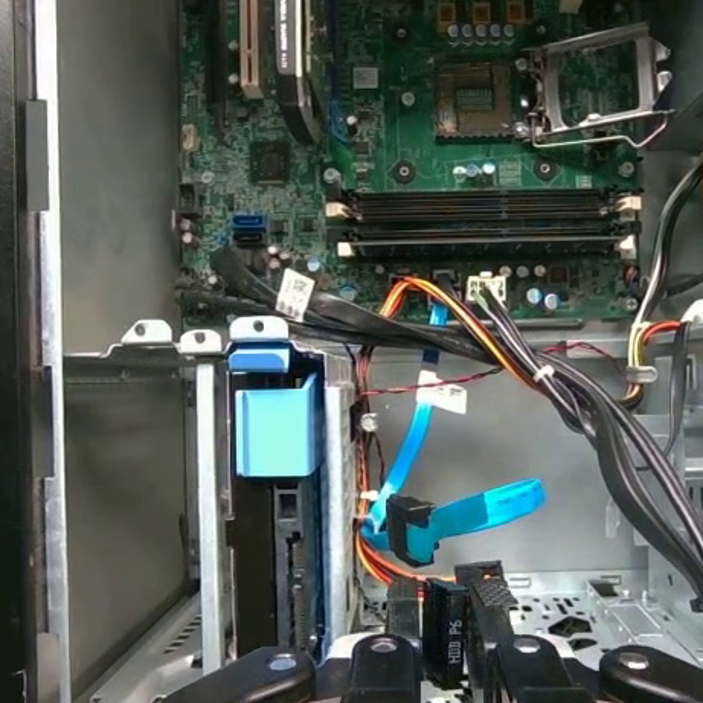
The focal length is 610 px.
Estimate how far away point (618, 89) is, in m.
0.32
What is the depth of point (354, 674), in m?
0.10
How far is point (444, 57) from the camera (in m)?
0.32
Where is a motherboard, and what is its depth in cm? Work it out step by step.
Pixel: (360, 153)
Opposite edges: (182, 160), (638, 160)
Apparent size = 638 - 182 = 456 px
True size ~ 24.3 cm
Distance from the camera = focal length * true size / apparent size = 610 * 24.3 / 456 = 32.5 cm
